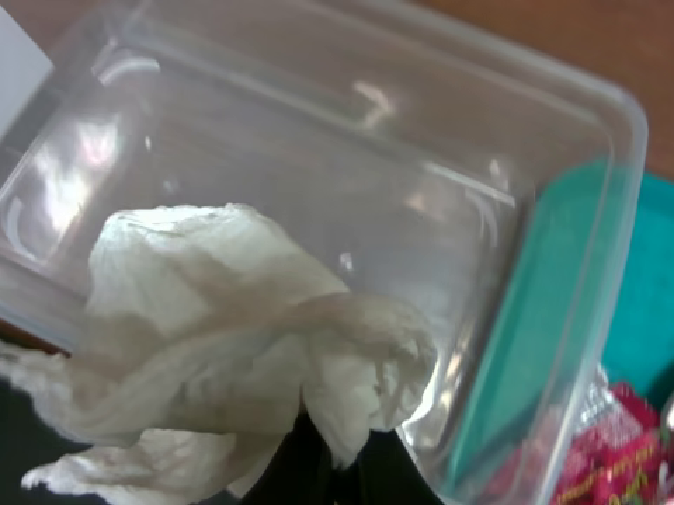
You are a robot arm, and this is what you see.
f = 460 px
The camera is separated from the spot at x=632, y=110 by 0.185 m.
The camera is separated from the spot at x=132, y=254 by 0.122 m.
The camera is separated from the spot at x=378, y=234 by 0.274 m.
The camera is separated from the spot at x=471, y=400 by 0.246 m.
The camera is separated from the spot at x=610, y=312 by 0.163 m.
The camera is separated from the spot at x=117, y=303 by 0.122 m.
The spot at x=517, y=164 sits 0.257 m from the camera.
